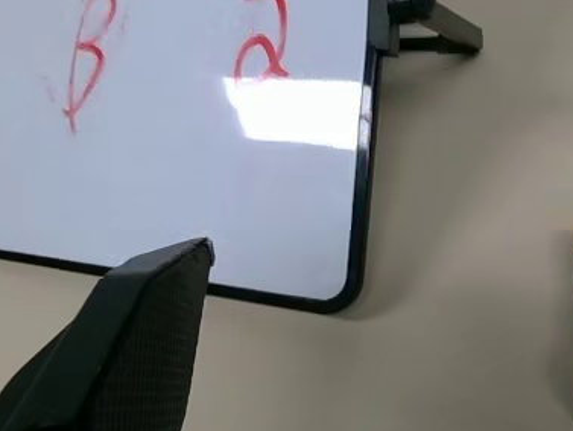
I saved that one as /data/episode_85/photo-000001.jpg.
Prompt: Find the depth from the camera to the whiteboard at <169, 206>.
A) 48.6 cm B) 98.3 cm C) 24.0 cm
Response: C

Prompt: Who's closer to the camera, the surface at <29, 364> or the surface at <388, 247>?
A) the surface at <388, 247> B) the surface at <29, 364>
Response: B

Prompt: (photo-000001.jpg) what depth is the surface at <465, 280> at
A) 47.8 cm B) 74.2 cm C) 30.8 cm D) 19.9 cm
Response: D

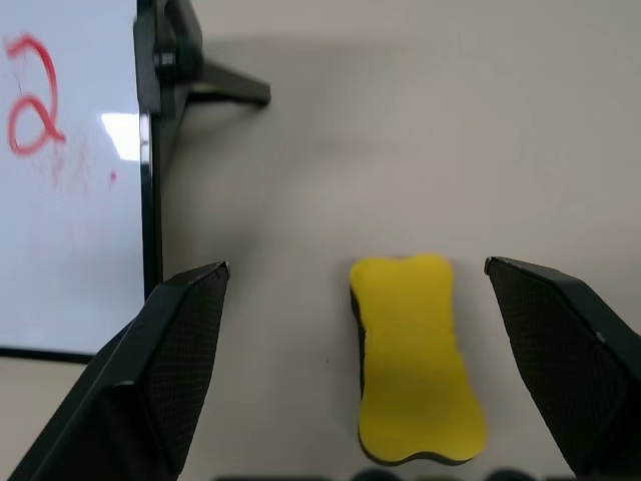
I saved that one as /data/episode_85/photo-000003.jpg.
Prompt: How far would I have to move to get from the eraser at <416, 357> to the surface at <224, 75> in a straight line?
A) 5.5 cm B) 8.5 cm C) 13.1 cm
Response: C

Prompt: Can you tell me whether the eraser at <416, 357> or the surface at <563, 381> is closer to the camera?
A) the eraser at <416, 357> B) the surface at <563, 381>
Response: B

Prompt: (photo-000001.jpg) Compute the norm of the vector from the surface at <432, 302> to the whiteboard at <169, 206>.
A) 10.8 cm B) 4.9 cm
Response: A

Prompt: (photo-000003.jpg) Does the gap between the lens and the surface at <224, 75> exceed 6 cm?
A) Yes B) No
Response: A

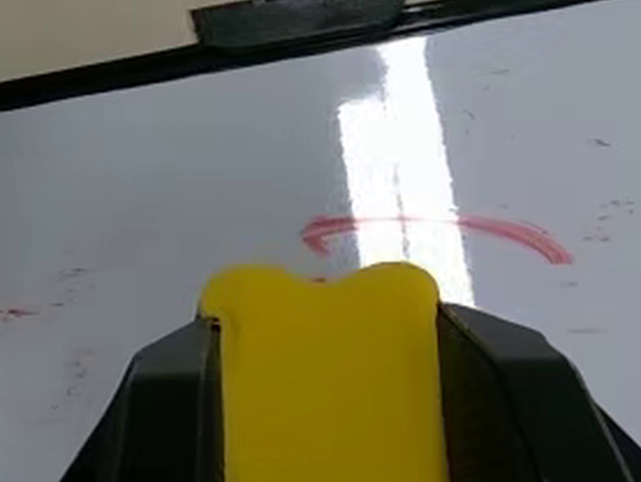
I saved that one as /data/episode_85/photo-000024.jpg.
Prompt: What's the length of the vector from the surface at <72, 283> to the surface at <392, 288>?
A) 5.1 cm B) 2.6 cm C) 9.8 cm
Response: A

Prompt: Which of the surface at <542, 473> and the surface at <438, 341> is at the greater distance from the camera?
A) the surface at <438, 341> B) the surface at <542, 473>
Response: A

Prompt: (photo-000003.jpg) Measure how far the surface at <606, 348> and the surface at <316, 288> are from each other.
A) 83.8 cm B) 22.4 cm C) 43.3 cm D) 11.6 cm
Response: D

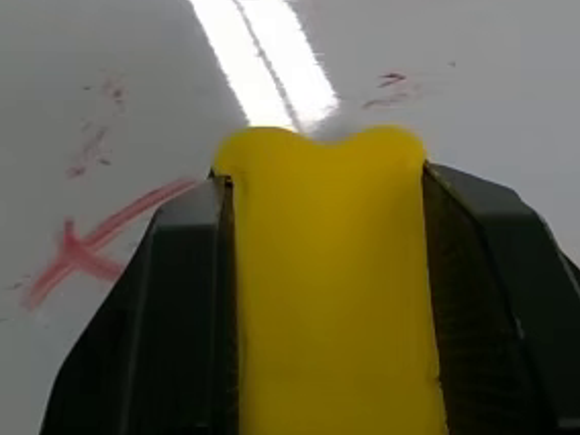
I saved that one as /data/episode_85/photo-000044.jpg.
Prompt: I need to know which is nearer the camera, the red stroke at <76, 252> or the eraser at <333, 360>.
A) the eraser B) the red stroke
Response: A

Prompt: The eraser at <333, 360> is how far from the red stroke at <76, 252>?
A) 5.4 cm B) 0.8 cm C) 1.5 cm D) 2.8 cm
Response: A

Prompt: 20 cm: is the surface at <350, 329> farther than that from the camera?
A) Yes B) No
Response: B

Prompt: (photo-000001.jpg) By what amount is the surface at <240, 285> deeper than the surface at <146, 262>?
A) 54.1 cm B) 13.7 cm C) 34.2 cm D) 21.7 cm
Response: B

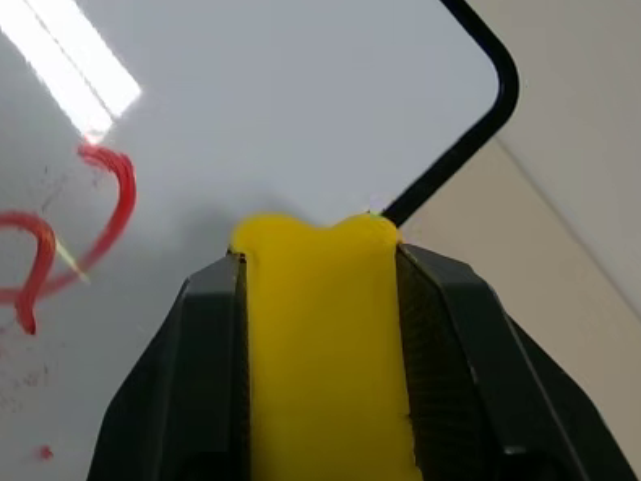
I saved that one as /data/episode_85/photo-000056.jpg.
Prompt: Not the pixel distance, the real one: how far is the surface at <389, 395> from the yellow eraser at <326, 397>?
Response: 0.9 cm

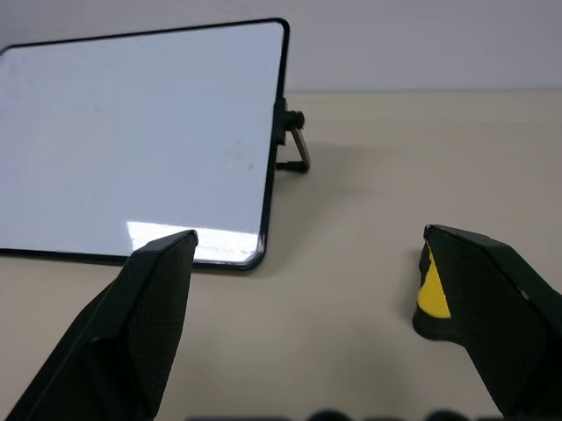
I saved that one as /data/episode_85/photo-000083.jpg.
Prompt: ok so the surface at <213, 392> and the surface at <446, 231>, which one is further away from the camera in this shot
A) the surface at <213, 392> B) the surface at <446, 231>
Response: A

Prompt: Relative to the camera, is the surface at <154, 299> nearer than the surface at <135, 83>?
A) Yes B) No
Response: A

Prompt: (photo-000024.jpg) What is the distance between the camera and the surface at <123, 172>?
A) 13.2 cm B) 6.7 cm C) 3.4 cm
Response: A

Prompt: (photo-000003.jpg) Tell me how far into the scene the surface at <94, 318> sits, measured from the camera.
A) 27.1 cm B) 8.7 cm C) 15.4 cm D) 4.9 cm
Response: C

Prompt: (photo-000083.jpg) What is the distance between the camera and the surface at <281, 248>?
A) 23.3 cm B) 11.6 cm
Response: A

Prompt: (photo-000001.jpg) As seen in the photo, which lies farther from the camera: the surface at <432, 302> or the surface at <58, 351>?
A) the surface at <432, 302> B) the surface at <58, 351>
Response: A

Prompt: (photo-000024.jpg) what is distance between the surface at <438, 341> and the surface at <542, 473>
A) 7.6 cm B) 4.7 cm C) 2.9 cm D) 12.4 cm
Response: C

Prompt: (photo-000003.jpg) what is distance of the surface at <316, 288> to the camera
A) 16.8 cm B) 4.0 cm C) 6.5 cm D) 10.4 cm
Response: A

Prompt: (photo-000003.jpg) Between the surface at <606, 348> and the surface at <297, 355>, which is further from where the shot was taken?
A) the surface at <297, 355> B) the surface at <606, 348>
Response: A

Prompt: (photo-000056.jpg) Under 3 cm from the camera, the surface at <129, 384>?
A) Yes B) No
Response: B

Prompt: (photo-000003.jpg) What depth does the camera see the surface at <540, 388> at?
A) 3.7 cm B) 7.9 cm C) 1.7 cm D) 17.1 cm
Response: B

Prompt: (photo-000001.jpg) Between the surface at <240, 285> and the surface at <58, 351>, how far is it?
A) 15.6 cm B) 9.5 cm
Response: A

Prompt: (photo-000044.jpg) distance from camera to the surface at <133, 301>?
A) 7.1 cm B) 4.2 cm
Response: A

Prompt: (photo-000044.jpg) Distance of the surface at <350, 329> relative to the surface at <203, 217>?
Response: 2.0 cm

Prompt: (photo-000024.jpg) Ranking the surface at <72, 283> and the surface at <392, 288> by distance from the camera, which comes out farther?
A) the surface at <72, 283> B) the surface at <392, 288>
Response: A

